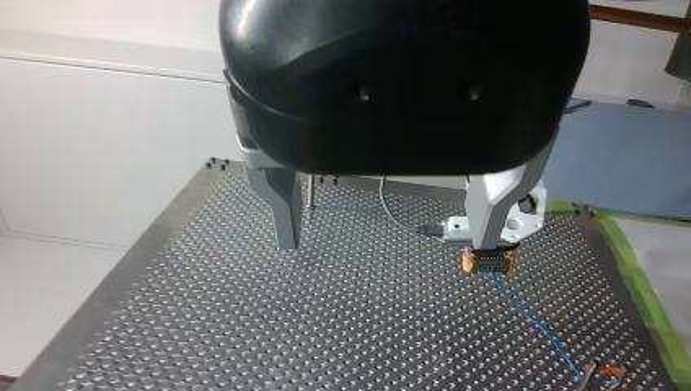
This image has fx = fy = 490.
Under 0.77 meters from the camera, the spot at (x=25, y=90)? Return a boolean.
false
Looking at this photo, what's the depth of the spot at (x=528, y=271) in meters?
0.82 meters
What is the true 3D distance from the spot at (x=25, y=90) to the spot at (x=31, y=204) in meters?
0.45 meters
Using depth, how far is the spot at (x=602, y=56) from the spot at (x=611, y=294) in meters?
1.01 meters
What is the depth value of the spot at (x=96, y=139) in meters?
1.64 meters
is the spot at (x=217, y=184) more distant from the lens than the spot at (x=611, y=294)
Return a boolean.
true
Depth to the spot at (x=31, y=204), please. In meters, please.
1.82 meters
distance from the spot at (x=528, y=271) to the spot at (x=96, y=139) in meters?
1.43 meters
